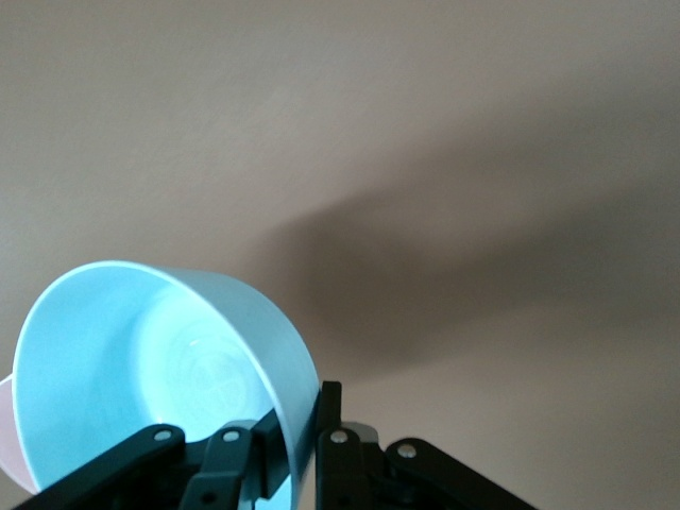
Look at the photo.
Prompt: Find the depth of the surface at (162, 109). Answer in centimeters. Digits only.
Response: 25.2

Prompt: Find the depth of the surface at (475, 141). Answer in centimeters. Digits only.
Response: 23.3

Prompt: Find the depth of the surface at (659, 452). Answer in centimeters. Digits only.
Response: 27.6

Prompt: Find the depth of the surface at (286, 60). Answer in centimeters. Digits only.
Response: 23.3

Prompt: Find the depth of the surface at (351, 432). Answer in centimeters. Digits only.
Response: 11.9

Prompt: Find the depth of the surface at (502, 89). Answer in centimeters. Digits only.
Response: 22.3

